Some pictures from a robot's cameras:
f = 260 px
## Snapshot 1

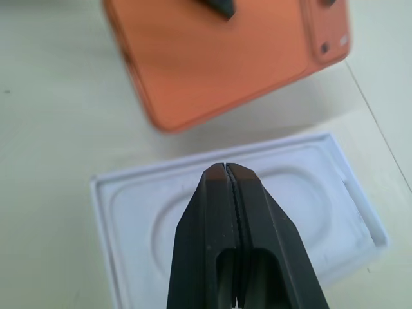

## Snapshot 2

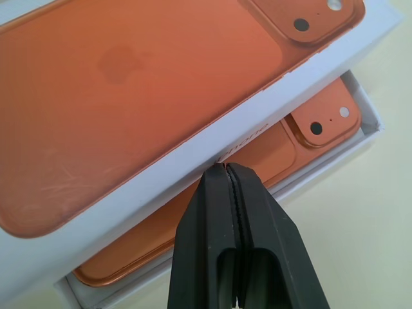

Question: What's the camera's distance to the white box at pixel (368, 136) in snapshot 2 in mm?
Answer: 146

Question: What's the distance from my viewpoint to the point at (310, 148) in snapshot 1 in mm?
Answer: 224

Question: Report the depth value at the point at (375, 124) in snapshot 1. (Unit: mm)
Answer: 275

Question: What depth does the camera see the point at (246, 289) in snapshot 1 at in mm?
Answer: 63

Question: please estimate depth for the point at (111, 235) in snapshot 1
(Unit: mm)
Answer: 144

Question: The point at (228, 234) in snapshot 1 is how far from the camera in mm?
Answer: 61

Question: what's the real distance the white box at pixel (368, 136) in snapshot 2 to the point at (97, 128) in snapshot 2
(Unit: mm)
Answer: 144

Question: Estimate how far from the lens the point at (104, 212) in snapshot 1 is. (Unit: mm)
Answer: 149

